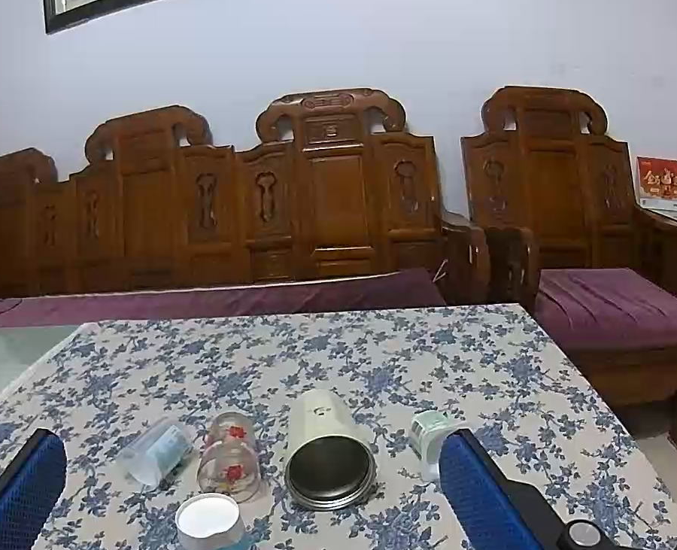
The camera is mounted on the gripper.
Could you estimate how far the point at (x=602, y=205) is from the camera?
1.5 meters
Let me know the depth of the point at (x=164, y=334).
0.9 meters
Estimate depth: the point at (x=627, y=105).
1.5 meters
Estimate depth: the point at (x=540, y=157).
1.5 meters
1 meter — is the point at (x=129, y=58) closer than that to the camera? Answer yes or no.
No
